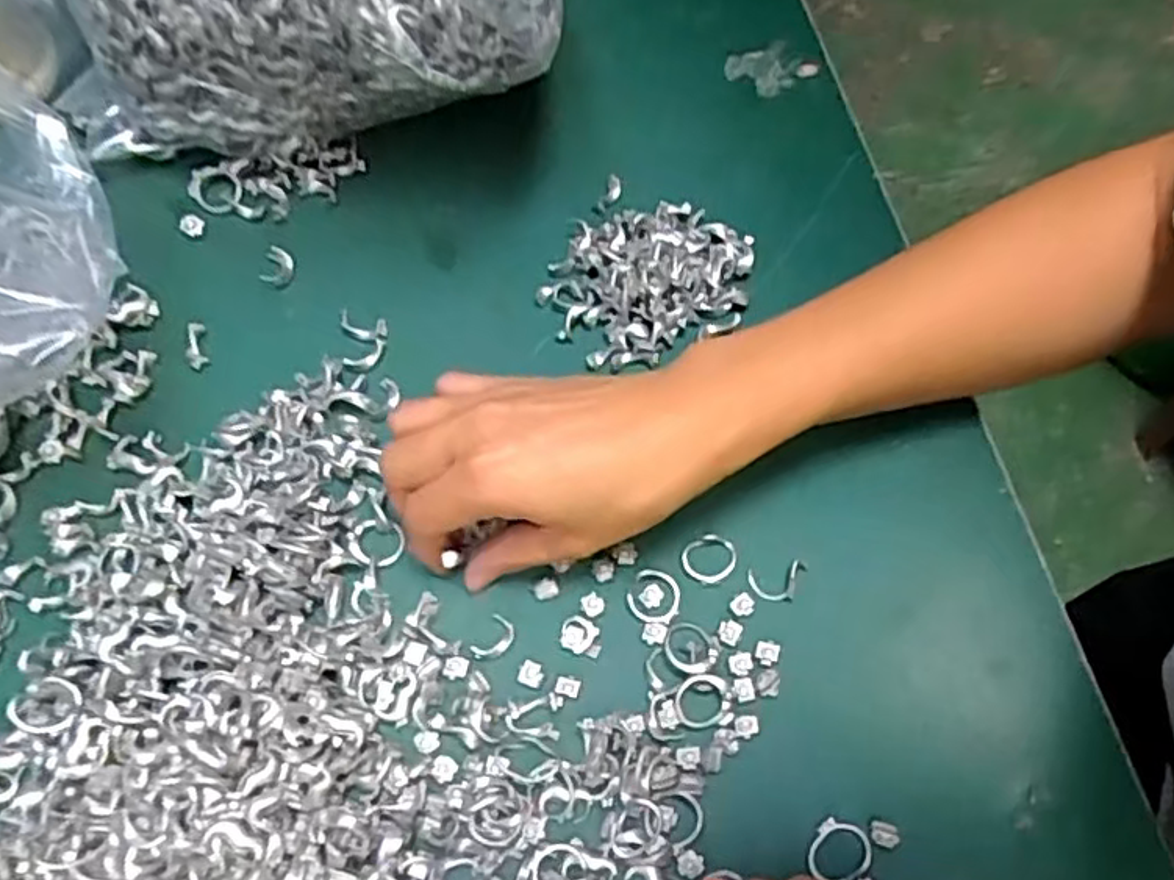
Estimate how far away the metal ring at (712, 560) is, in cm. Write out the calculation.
Endpoints: (680, 560), (737, 560)
True size ≈ 2.3 cm
Size in the image = 737 - 680 = 57 px
Focal length ≈ 900 px
Depth = focal length × true size / size in the image = 900 × 2.3 / 57 = 36.3 cm
